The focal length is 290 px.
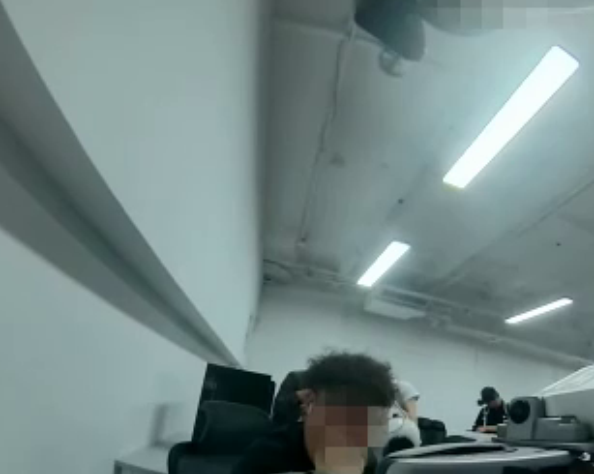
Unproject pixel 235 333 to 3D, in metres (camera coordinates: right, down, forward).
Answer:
(-0.650, 0.971, 2.864)

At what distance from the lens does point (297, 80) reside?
93.50 inches

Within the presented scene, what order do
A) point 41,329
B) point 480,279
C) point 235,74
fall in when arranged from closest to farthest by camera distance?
1. point 41,329
2. point 235,74
3. point 480,279

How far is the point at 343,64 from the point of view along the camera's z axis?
1.91m

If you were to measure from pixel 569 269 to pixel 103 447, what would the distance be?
223.90 inches

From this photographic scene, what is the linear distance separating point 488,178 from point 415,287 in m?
2.70

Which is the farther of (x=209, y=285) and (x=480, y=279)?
(x=480, y=279)

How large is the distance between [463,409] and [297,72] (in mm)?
5947

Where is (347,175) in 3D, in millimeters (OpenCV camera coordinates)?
(539, -687, 3268)

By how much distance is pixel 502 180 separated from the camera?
2.77 meters

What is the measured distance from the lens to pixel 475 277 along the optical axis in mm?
4412

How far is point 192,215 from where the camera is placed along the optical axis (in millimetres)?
1168

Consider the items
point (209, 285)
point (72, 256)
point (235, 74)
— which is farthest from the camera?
point (209, 285)

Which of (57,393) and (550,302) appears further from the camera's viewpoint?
(550,302)

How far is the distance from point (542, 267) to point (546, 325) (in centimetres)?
234.4

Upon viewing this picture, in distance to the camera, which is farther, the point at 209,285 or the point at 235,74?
the point at 209,285

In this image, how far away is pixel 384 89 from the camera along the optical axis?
2.35 metres

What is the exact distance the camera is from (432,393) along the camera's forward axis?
460.9 centimetres

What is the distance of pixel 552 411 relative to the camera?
0.12 metres

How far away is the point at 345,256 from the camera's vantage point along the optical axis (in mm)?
4661

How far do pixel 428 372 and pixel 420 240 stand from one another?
2.77m

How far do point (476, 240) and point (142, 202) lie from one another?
4058 millimetres

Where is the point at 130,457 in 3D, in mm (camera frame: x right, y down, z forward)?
(-745, 889, 922)
